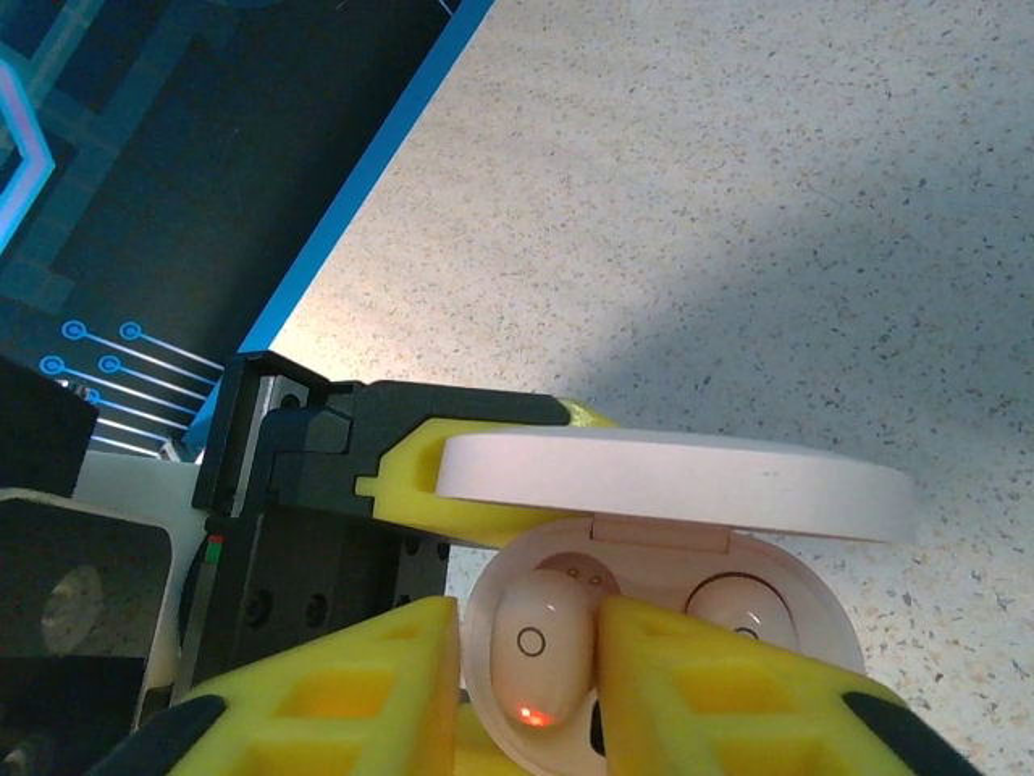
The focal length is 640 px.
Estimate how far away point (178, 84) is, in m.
0.52
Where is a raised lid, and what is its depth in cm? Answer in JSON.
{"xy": [677, 482], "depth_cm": 6.5}
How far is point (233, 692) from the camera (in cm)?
6.4
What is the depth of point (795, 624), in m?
0.09
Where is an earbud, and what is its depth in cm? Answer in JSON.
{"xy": [540, 650], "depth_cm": 8.6}
